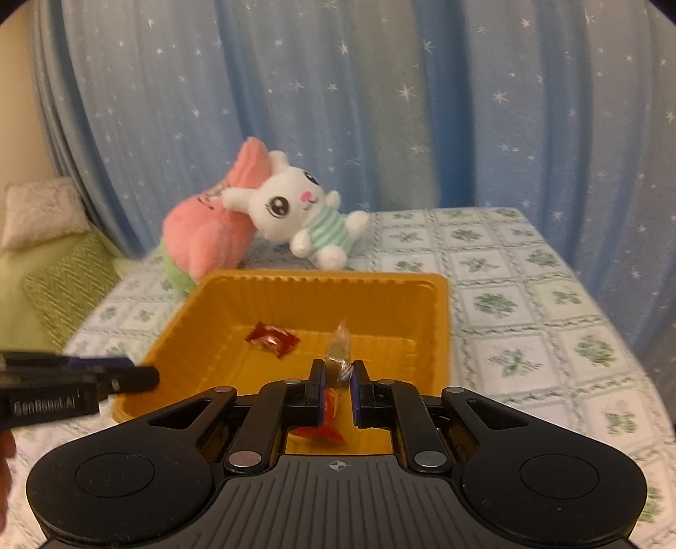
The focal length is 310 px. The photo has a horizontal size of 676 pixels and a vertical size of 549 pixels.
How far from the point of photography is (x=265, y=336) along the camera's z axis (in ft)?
1.074

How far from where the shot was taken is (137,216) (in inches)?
41.69

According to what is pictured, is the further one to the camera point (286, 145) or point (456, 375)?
point (286, 145)

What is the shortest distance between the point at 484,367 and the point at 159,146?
99.7cm

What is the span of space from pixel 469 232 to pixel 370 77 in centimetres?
32.6

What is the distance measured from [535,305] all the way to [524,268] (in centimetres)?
7.5

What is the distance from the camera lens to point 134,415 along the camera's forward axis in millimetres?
224

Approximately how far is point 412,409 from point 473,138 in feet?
2.008

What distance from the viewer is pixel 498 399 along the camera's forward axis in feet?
0.796

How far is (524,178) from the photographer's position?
51.8cm

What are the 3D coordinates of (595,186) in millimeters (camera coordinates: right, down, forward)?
(529, -216, 457)

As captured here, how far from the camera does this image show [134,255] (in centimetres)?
117.8

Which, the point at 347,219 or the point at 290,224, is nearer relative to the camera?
the point at 290,224

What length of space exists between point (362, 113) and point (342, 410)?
561 mm

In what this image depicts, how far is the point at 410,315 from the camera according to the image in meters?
0.301

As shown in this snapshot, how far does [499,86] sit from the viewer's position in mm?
433

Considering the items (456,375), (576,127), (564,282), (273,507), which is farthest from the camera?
(576,127)

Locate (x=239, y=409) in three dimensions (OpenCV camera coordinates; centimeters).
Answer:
(-2.8, 3.4, 8.3)

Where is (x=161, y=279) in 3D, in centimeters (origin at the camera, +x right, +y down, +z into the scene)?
(-32.1, -2.3, 51.5)

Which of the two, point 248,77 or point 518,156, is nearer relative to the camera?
point 518,156

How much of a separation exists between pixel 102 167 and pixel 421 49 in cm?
124.1

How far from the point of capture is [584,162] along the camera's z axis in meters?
0.456

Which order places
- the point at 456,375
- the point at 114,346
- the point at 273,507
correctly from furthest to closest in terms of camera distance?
1. the point at 114,346
2. the point at 456,375
3. the point at 273,507
